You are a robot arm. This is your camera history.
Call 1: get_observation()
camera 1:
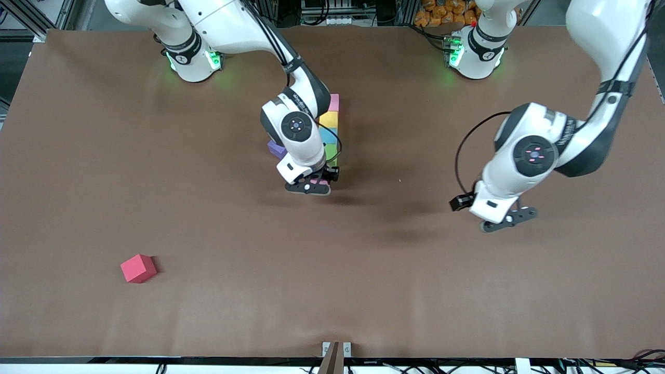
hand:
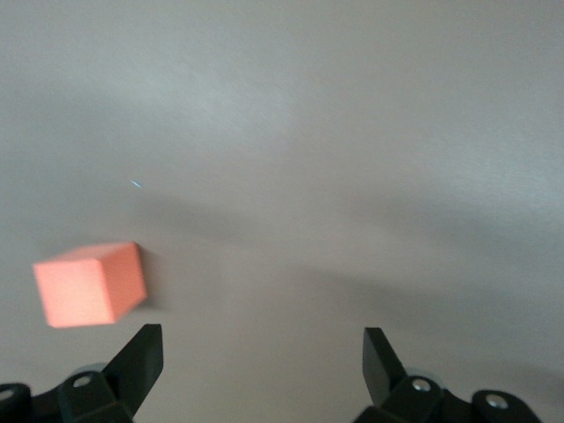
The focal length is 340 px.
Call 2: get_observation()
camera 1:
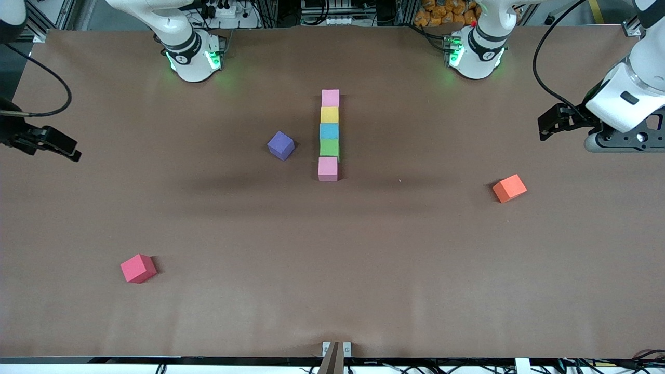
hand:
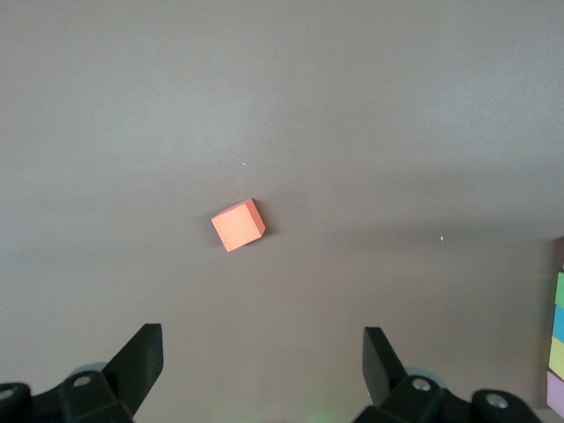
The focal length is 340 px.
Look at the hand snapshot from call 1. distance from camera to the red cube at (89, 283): 27.2 cm
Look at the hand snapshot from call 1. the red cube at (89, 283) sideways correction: left: 14.7 cm
